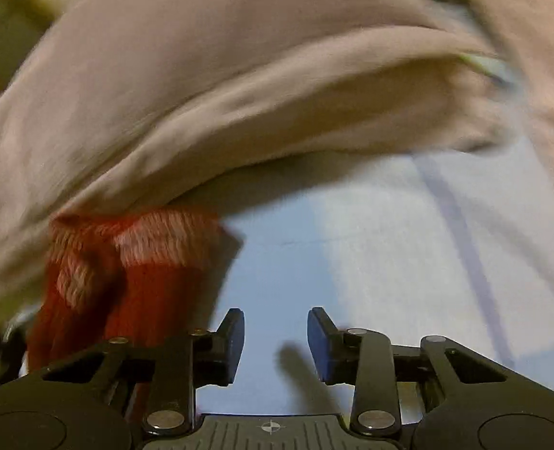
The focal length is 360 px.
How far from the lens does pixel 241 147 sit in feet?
0.685

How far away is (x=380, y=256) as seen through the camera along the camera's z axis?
0.485ft

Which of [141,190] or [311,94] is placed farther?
[141,190]

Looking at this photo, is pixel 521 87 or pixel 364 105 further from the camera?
pixel 364 105

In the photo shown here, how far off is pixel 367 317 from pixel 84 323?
16.7cm

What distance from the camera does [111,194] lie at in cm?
23.3

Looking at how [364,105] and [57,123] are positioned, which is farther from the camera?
[57,123]

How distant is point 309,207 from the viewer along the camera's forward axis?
180 mm

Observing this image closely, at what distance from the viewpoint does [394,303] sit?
0.136 metres

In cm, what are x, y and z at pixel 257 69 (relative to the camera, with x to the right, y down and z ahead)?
(-0.9, -7.1, 15.4)

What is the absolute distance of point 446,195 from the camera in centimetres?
14.1

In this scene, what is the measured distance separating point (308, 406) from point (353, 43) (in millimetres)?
154

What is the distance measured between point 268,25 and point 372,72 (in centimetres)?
5.1

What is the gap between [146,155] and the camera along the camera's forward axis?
0.700ft

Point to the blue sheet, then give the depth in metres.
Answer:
(392,234), 0.149 metres

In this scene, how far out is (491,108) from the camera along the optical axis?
0.456ft

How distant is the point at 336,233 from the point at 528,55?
128mm

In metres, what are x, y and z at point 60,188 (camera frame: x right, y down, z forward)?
(-0.168, -0.029, 0.241)

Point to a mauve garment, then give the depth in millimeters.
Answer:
(224, 42), 151 millimeters
